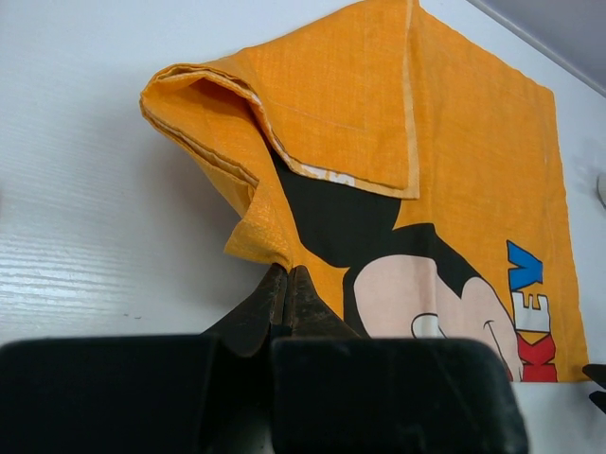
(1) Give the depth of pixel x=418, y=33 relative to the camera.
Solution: Roughly 40.2 centimetres.
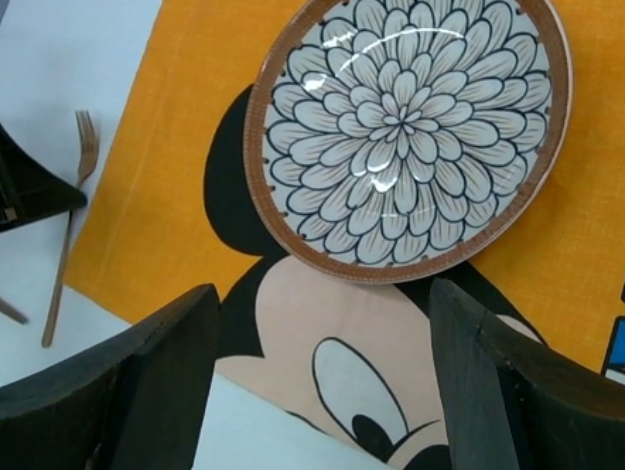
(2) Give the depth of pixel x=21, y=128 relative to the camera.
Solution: Roughly 59.3 centimetres.
